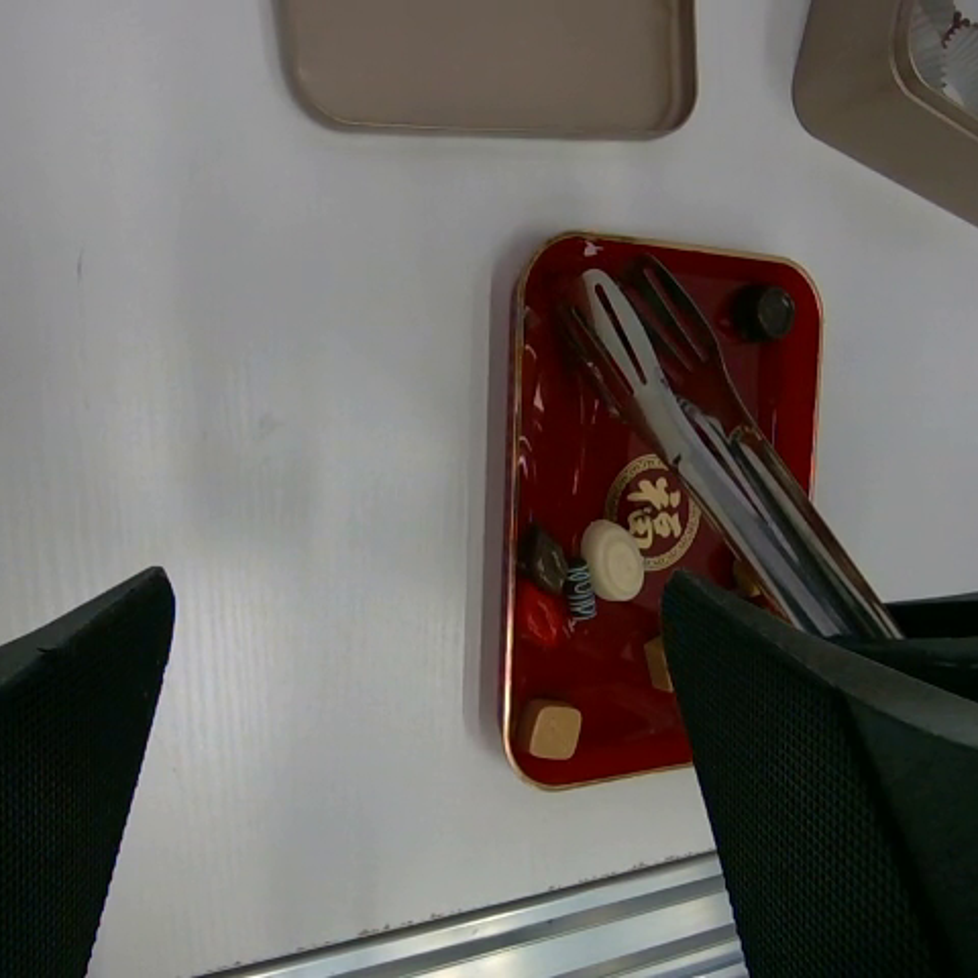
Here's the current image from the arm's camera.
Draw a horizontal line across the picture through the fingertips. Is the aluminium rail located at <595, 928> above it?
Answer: no
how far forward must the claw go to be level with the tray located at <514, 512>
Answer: 12.8 cm
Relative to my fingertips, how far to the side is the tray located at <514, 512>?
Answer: 3.8 cm right
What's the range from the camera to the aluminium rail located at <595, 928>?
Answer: 38.7 cm
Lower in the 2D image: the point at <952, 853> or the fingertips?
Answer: the point at <952, 853>
